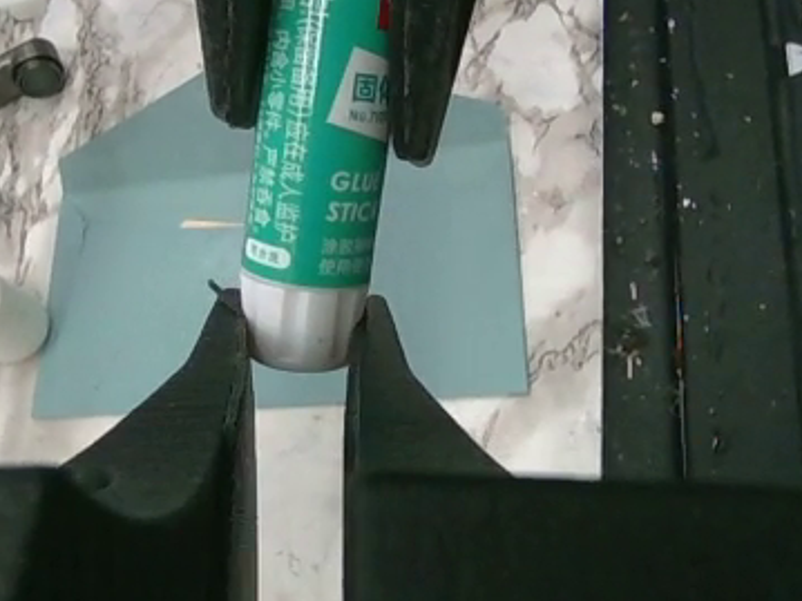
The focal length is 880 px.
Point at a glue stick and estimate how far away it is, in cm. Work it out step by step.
Pixel: (327, 106)
Edge pixels: (263, 89), (387, 105)
Size in pixels = √((387 − 263)² + (105 − 89)²) = 125 px
Actual size ≈ 1.7 cm
Distance from the camera = focal length × actual size ÷ size in pixels = 880 × 1.7 ÷ 125 = 12.0 cm
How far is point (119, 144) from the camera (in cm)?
43.9
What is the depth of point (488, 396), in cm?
34.8
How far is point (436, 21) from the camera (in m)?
0.106
